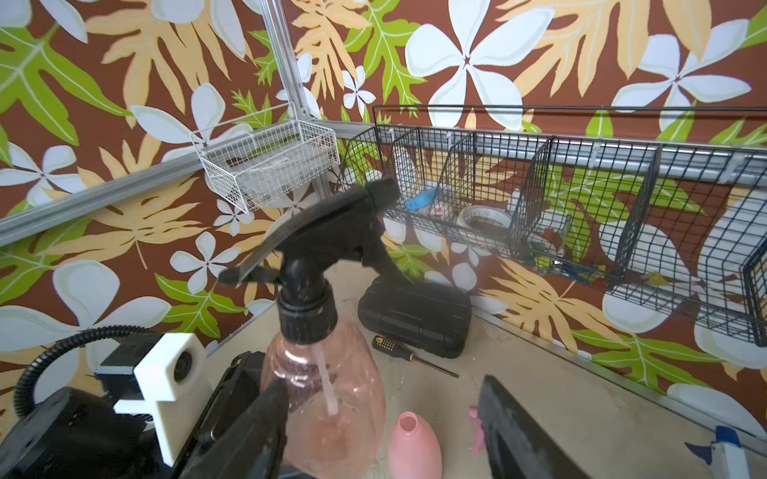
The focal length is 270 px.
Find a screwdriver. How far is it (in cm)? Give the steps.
Position in the image: (384, 345)
Opposite edges: (373, 339), (456, 377)
Size in pixels = √((456 - 373)² + (377 - 339)²) = 91 px
True size ≈ 18.5 cm
Depth = focal length × true size / size in pixels = 270 × 18.5 / 91 = 54.9 cm
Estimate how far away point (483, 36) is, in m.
0.39
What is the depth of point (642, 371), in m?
0.49
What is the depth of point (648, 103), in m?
0.32
